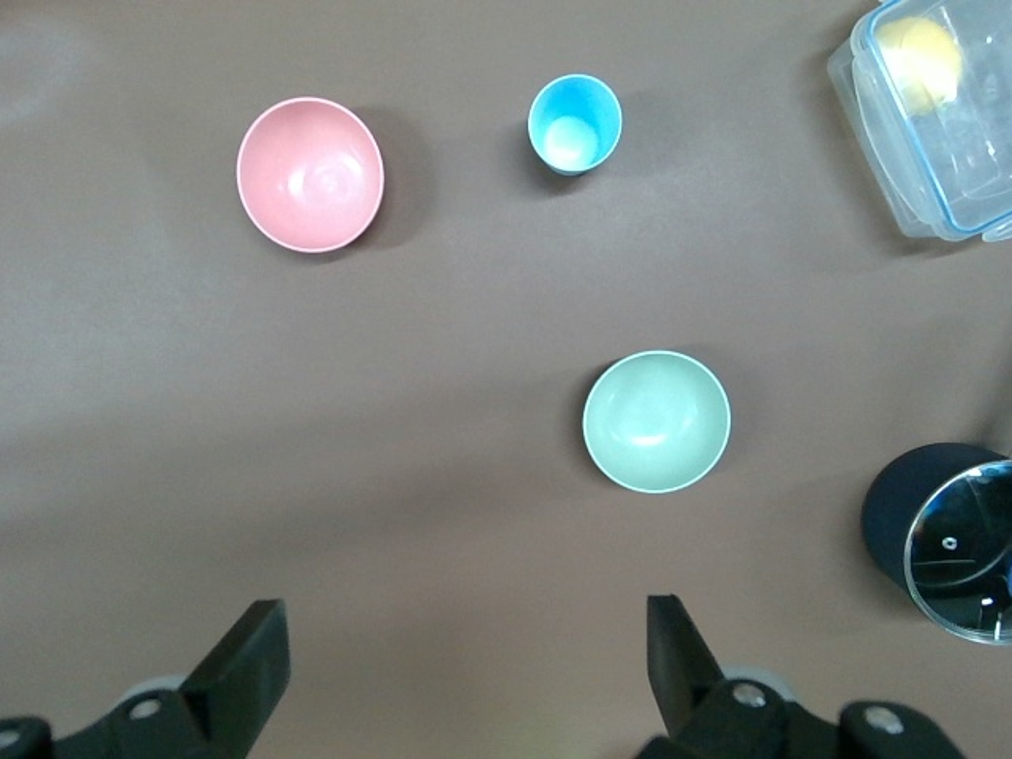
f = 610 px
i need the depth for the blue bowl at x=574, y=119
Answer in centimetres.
57.0

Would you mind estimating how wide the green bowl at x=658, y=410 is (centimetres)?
13.8

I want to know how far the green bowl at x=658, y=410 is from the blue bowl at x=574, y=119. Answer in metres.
0.291

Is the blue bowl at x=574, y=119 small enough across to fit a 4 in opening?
Yep.

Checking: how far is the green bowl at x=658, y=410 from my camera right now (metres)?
0.612

